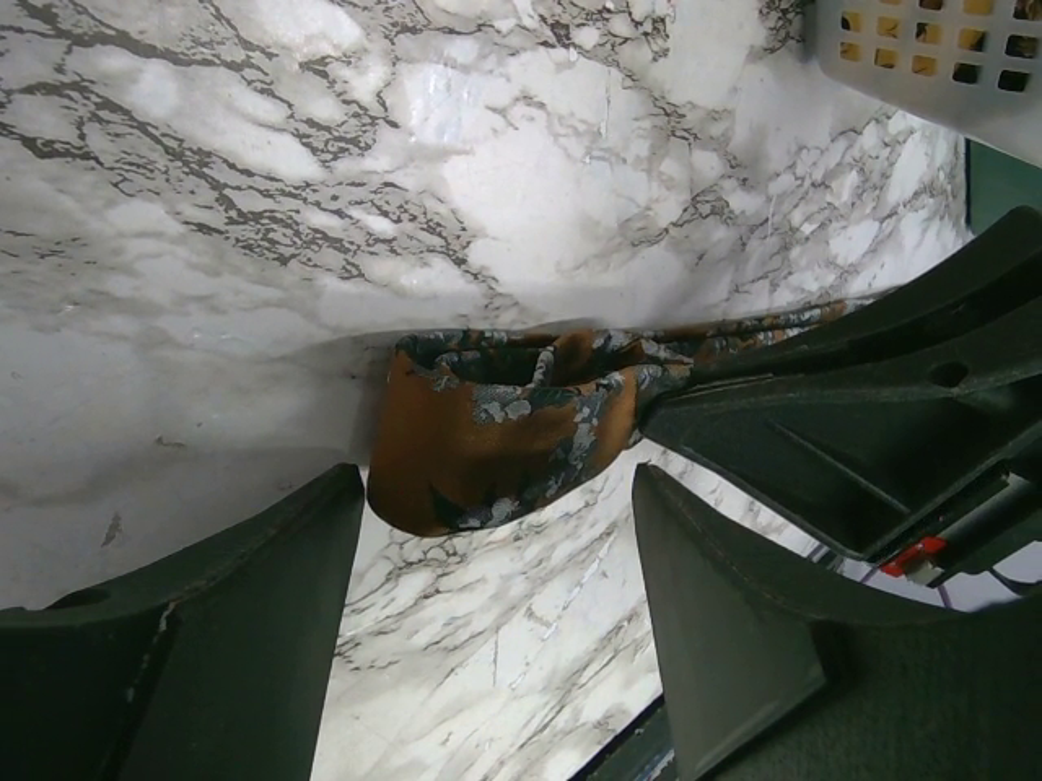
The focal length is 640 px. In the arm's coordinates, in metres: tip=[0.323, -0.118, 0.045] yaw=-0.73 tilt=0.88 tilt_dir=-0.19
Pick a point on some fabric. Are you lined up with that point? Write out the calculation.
Fabric: pixel (497, 422)
Going straight down, the gripper lands at: (497, 479)
Offset right in the picture: about -0.001 m
Offset up in the picture: about 0.016 m
Picture right, in the arm's axes = (cos(yaw), sin(yaw)) = (cos(-0.73), sin(-0.73)) = (0.745, -0.667)
Picture up, in the arm's axes = (-sin(yaw), cos(yaw)) = (0.667, 0.745)
Move = offset right * picture right + offset up * picture up = -0.001 * (0.745, -0.667) + 0.016 * (0.667, 0.745) = (0.010, 0.013) m
Goal = tip + move = (0.323, -0.118) + (0.010, 0.013) = (0.333, -0.105) m
Length of the move = sqrt(0.010^2 + 0.013^2) = 0.016 m
Lined up (within 0.02 m)? 0.016 < 0.02, so yes
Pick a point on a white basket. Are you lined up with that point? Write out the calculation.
White basket: pixel (906, 52)
Going straight down, the gripper lands at: (497, 479)
Offset right in the picture: about 0.173 m
Offset up in the picture: about 0.092 m
Picture right, in the arm's axes = (cos(yaw), sin(yaw)) = (cos(-0.73), sin(-0.73)) = (0.745, -0.667)
Picture up, in the arm's axes = (-sin(yaw), cos(yaw)) = (0.667, 0.745)
Move = offset right * picture right + offset up * picture up = 0.173 * (0.745, -0.667) + 0.092 * (0.667, 0.745) = (0.190, -0.047) m
Goal = tip + move = (0.323, -0.118) + (0.190, -0.047) = (0.513, -0.165) m
Length of the move = sqrt(0.190^2 + (-0.047)^2) = 0.196 m
Lined up (within 0.02 m)? 0.196 >= 0.02, so no
